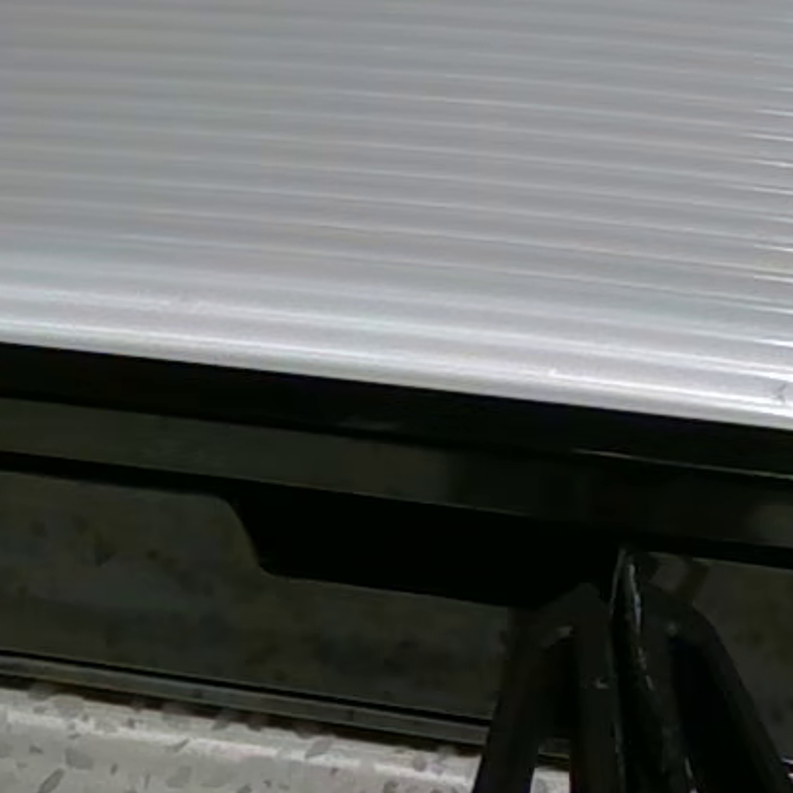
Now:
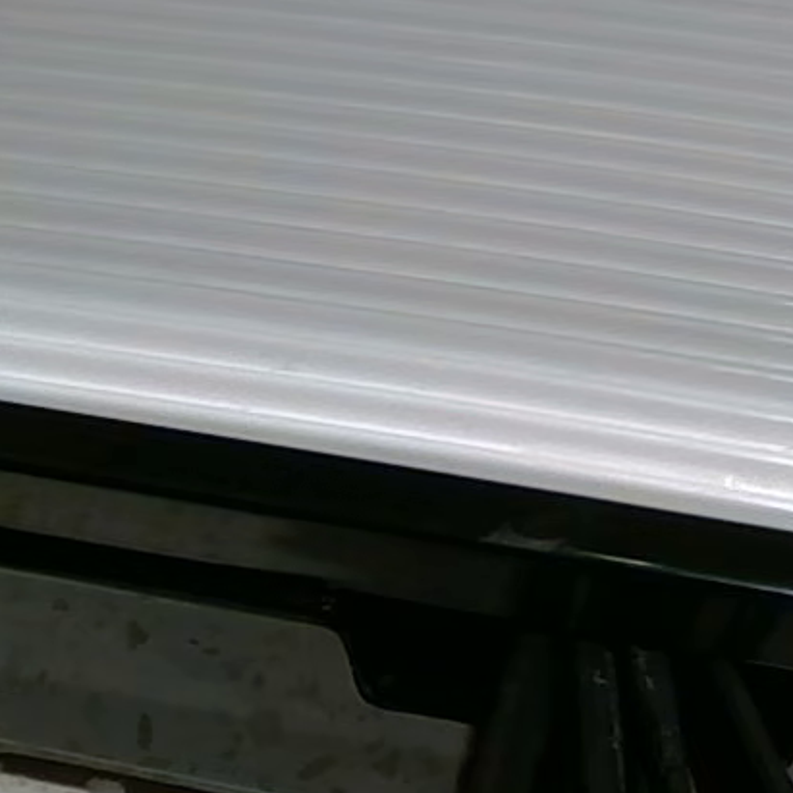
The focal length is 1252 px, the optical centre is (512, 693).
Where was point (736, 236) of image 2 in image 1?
[567, 179]
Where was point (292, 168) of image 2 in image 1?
[194, 142]
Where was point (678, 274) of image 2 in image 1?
[516, 212]
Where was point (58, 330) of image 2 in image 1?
out of view
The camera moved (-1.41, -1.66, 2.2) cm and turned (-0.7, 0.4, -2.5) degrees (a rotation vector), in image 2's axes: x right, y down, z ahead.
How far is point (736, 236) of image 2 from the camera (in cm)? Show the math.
Same point in image 1: (567, 179)
Lens distortion: small
Corrected for the turn = (567, 179) rotated by (0.7, -0.4, 2.5) degrees = (581, 164)
Disparity in x = 581 - 736 = -155 px
Pixels from centre = 581 - 512 = 69 px
Depth = (focal length * move right - pixels from centre * move ahead) / disparity = (1252 * (-1.41) - 69 * 2.2) / (-155) = (-1765.32 - 151.8) / (-155) = -1917.12 / (-155) = 12.4 cm
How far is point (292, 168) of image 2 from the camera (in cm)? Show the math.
Same point in image 1: (194, 142)
Lens distortion: small
Corrected for the turn = (194, 142) rotated by (0.7, -0.4, 2.5) degrees = (208, 109)
Disparity in x = 208 - 292 = -84 px
Pixels from centre = 208 - 512 = -304 px
Depth = (focal length * move right - pixels from centre * move ahead) / disparity = (1252 * (-1.41) - (-304) * 2.2) / (-84) = (-1765.32 - (-668.8)) / (-84) = -1096.52 / (-84) = 13.1 cm
